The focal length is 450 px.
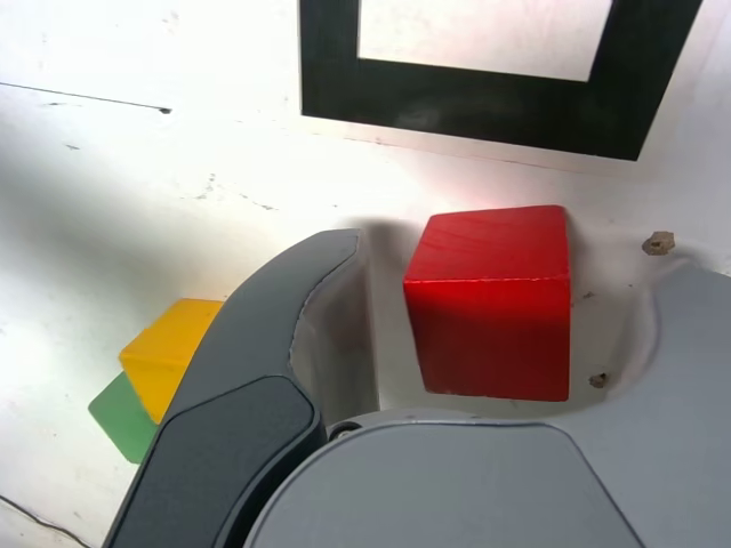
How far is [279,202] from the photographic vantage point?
6.32 inches

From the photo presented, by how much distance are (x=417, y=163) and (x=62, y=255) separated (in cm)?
18.3

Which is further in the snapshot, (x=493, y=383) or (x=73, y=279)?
(x=73, y=279)

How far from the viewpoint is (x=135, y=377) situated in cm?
17.6

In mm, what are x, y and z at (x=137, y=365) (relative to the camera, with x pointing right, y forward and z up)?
(-87, 172, -35)

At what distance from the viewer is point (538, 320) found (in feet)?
0.345

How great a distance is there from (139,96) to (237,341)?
0.381 feet

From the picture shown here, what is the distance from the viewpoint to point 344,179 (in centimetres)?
14.8

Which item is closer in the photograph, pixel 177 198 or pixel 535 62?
pixel 535 62

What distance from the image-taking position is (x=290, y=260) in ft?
0.352

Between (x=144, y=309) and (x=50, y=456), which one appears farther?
(x=50, y=456)

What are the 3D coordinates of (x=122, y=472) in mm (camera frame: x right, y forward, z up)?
(-181, 334, -149)

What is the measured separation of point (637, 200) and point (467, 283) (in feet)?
0.197

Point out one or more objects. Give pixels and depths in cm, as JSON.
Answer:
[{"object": "small red solid cube", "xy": [490, 300], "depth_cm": 10.6}]

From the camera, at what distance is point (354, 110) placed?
0.135 metres

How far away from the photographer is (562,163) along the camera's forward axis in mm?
125

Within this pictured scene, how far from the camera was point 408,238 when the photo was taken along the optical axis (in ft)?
0.500
